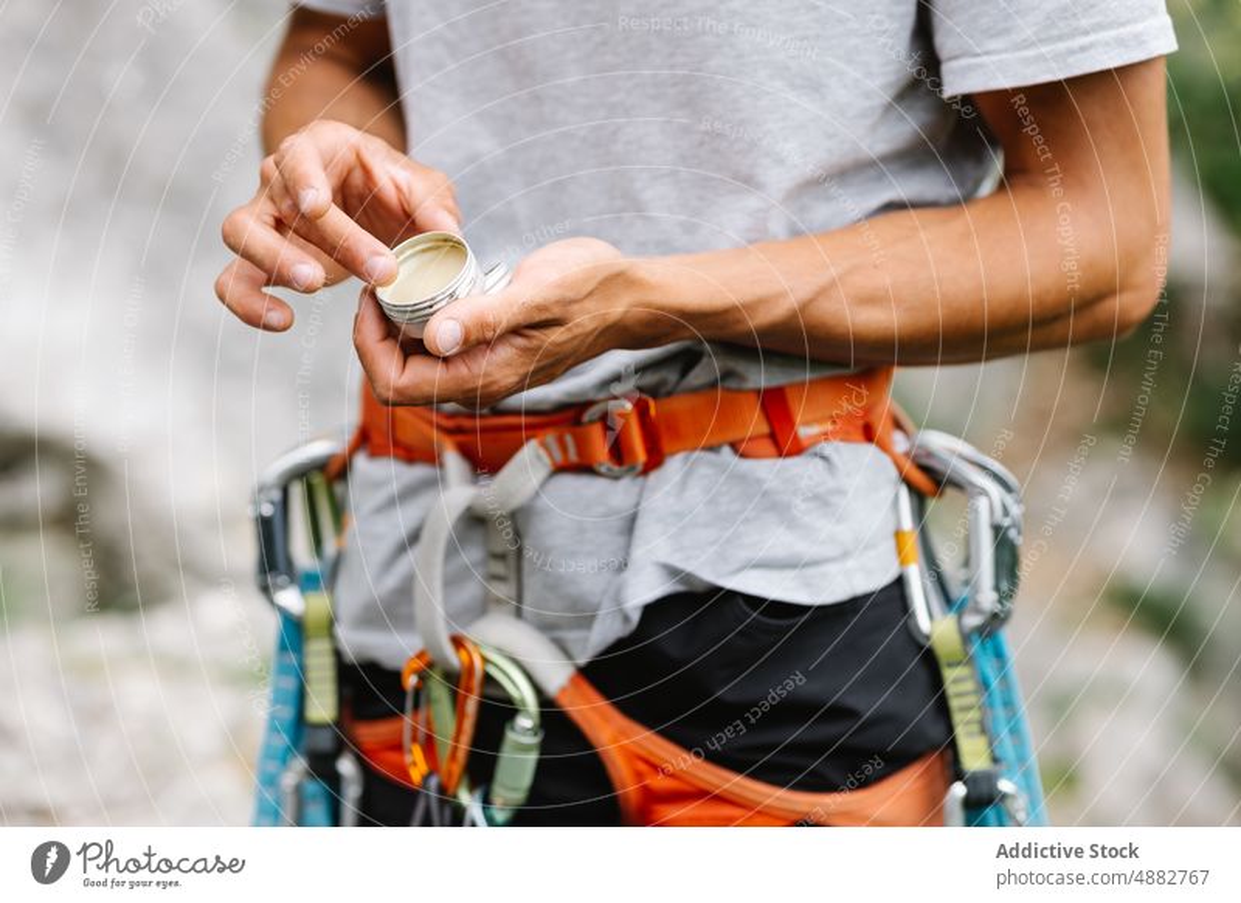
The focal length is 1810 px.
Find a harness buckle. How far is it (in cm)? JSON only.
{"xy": [627, 435], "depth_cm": 105.1}
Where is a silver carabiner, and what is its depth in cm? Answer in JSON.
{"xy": [981, 523], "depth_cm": 111.4}
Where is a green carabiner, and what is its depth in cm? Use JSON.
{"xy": [514, 740], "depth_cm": 107.2}
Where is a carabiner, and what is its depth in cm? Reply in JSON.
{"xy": [463, 712], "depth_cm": 109.5}
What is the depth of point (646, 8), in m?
1.040
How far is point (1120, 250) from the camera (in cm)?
104.8
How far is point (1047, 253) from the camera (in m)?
1.039
